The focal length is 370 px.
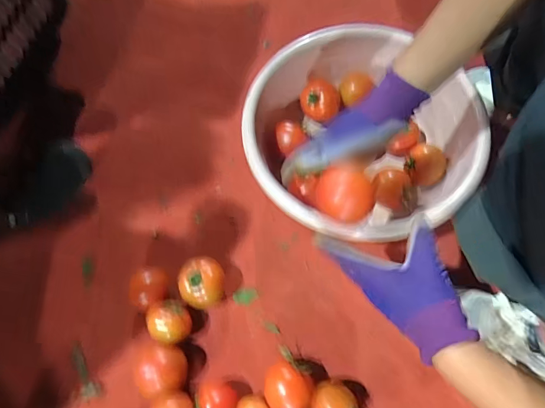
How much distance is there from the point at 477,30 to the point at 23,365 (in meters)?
0.773

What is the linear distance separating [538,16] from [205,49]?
2.544 feet

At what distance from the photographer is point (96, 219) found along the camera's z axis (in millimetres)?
672

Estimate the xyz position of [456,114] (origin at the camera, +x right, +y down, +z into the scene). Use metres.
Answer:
(0.362, -0.177, 0.717)

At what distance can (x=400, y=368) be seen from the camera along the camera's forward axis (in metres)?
0.566

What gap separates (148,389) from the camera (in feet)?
1.737

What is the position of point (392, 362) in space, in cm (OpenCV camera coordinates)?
(18.5, 24.5, 56.6)

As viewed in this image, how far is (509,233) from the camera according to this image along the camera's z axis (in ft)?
1.021

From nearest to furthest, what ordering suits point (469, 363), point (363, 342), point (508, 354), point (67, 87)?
point (469, 363) < point (508, 354) < point (363, 342) < point (67, 87)

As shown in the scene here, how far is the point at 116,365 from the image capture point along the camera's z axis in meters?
0.582

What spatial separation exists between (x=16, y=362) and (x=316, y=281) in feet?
1.632

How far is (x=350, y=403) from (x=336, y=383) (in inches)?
1.30

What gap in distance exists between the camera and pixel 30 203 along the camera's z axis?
0.680m

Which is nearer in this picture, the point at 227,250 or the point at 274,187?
the point at 274,187

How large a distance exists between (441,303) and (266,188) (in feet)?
0.952

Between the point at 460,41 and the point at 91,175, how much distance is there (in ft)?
2.040

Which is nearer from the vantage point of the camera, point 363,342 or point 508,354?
point 508,354

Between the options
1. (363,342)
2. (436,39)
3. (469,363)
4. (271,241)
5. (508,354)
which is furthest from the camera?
(271,241)

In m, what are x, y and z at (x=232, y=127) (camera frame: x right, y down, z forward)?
(-0.073, -0.144, 0.698)

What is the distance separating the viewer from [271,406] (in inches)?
20.40

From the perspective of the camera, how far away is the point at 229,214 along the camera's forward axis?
0.664 metres

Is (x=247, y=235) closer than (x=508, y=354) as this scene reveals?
No

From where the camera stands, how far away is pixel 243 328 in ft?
1.946
